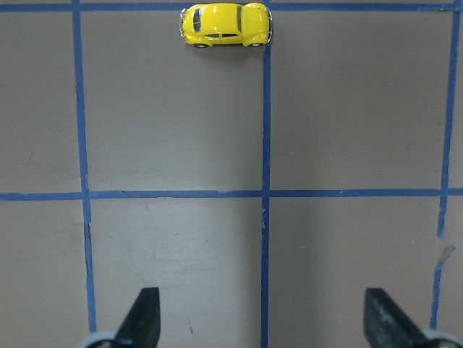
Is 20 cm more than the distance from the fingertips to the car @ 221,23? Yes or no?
no
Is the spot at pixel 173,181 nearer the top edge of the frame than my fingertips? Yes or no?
yes
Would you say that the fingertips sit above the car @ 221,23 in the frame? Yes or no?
no
